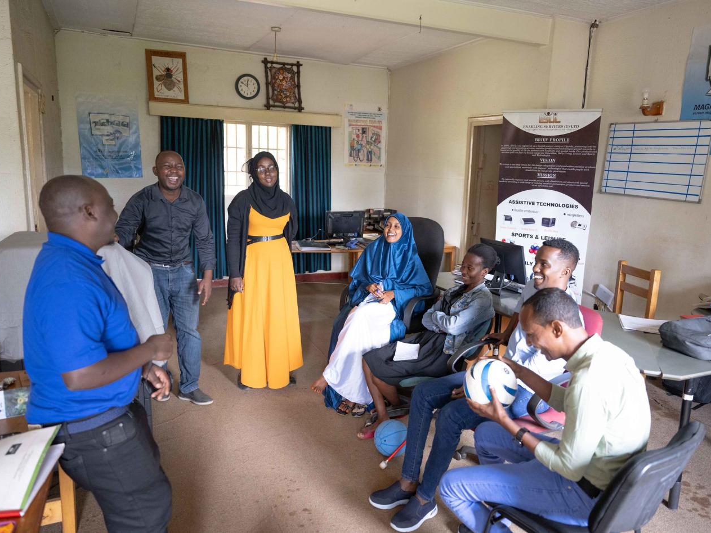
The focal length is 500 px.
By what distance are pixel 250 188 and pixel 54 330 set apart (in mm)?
2218

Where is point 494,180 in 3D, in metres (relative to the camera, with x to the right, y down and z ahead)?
(1.60, -0.99, 5.74)

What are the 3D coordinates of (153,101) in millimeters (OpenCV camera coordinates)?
(-2215, -1821, 5562)

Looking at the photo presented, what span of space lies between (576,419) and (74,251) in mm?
1414

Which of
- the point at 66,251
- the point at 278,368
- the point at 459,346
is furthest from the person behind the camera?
the point at 278,368

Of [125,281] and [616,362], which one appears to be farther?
[125,281]

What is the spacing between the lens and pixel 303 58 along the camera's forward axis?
6208mm

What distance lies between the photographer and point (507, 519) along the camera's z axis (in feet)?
5.54

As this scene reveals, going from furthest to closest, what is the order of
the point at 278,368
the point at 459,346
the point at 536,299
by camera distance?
1. the point at 278,368
2. the point at 459,346
3. the point at 536,299

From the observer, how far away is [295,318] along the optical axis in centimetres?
352

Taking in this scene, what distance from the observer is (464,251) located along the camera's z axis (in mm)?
5471

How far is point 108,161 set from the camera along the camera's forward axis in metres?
5.52

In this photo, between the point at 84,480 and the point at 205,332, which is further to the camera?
the point at 205,332

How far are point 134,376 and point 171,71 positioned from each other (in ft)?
16.6

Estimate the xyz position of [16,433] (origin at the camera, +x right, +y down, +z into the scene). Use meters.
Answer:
(-1.04, 0.51, 1.56)

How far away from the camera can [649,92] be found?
3.76 meters

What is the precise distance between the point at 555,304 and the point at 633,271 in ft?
6.99

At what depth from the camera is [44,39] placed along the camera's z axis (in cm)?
430

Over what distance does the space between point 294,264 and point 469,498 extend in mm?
5105

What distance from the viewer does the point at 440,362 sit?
2.73m

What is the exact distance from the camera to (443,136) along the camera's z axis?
18.5 ft

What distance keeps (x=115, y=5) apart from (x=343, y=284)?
12.8 feet

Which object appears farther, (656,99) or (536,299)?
(656,99)
